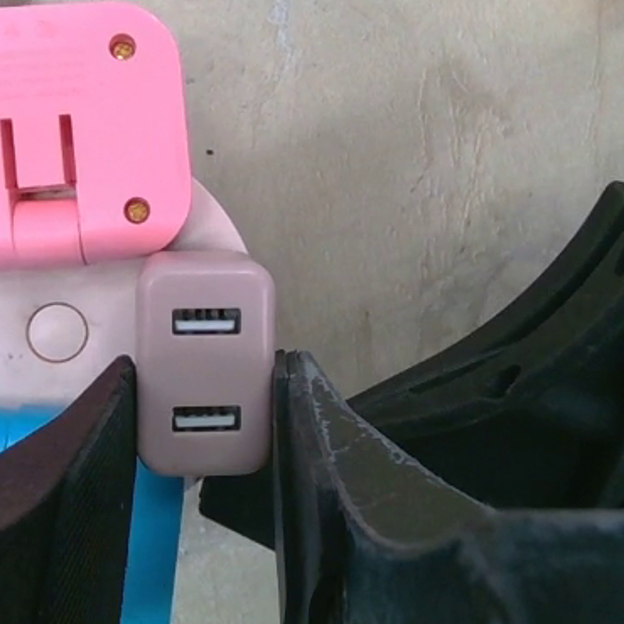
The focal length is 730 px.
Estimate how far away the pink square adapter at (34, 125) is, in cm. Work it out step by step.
Actual span: about 5.7 cm
Edge pixels: (24, 7), (46, 265)
Apparent span = sqrt((46 - 24)^2 + (265 - 7)^2) = 259 px
Distance = focal length * actual span / apparent span = 730 * 5.7 / 259 = 16.1 cm
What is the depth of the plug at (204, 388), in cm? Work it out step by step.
Actual span: about 4.1 cm
Edge pixels: (204, 252), (204, 474)
Apparent span = 474 - 252 = 222 px
Distance = focal length * actual span / apparent span = 730 * 4.1 / 222 = 13.5 cm
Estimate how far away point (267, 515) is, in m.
0.166
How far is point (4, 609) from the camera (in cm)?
5.4
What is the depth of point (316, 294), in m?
0.225
